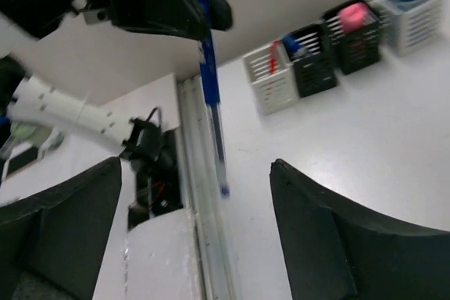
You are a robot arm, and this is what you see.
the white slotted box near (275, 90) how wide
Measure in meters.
0.08 m.
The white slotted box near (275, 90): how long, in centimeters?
13 cm.
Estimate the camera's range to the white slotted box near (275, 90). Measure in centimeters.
59 cm.
